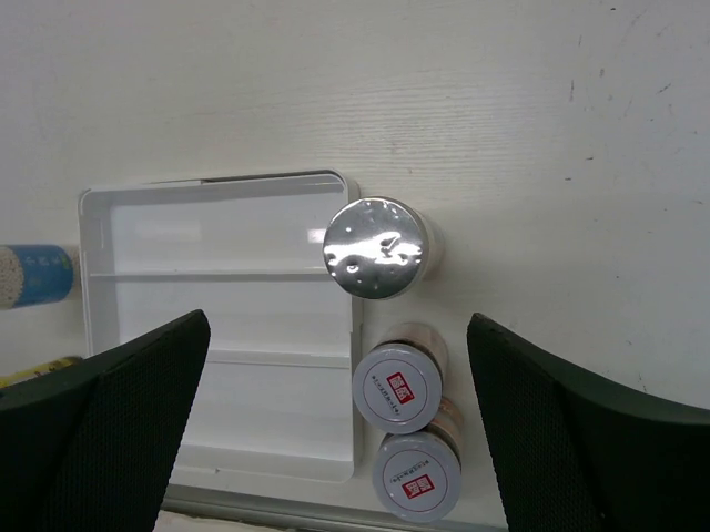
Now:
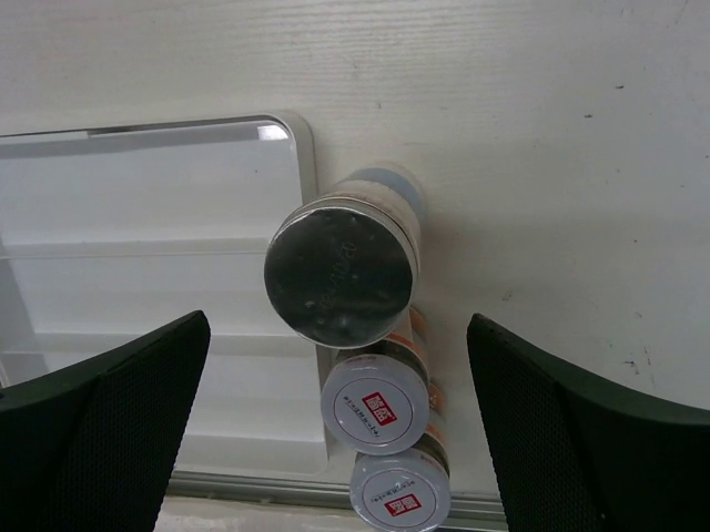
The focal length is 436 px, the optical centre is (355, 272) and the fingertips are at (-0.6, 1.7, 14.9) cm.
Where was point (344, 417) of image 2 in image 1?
[371, 396]
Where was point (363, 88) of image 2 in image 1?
[398, 159]
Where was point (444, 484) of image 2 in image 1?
[454, 468]
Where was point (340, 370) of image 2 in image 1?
[369, 356]
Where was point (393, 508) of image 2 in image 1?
[409, 489]
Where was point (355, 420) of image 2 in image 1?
[380, 399]
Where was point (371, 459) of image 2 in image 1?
[391, 438]
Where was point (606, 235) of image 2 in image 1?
[591, 272]
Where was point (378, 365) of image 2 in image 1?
[401, 349]
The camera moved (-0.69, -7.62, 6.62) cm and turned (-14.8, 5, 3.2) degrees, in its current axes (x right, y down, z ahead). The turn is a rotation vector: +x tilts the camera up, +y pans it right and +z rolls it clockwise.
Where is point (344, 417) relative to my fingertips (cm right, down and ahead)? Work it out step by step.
Same point in image 1: (371, 396)
Lens distortion: small
Corrected for the turn = (371, 396) rotated by (14.8, -5, -3.2) degrees = (336, 280)
Disparity in y = 280 − 417 = -137 px
Pixels from centre = 280 − 272 = 8 px
Depth = (focal length × move down − pixels from centre × move ahead) ÷ disparity = (436 × (-7.62) − 8 × 6.62) ÷ (-137) = (-3322.32 − 52.96) ÷ (-137) = -3375.28 ÷ (-137) = 24.6 cm
Right of the camera = (x − centre x) × depth ÷ focal length = (344 − 355) × 24.6 ÷ 436 = -0.6 cm
Down from the camera = (y − centre y) × depth ÷ focal length = (417 − 272) × 24.6 ÷ 436 = 8.2 cm
Offset = (right, down, depth) − fingertips = (-0.6, 8.2, 24.6) − (-0.6, 1.7, 14.9) = (0.0, 6.5, 9.7) cm
Between the fingers? no
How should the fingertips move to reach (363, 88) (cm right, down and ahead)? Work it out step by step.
Same point in image 1: (398, 159)
Lens distortion: small
Corrected for the turn = (398, 159) rotated by (14.8, -5, -3.2) degrees = (352, 26)
Disparity in y = 26 − 88 = -62 px
Pixels from centre = 26 − 272 = -246 px
Depth = (focal length × move down − pixels from centre × move ahead) ÷ disparity = (436 × (-7.62) − (-246) × 6.62) ÷ (-62) = (-3322.32 − (-1628.52)) ÷ (-62) = -1693.8 ÷ (-62) = 27.3 cm
Right of the camera = (x − centre x) × depth ÷ focal length = (363 − 355) × 27.3 ÷ 436 = 0.5 cm
Down from the camera = (y − centre y) × depth ÷ focal length = (88 − 272) × 27.3 ÷ 436 = -11.5 cm
Offset = (right, down, depth) − fingertips = (0.5, -11.5, 27.3) − (-0.6, 1.7, 14.9) = (1.1, -13.2, 12.4) cm
Between the fingers? no
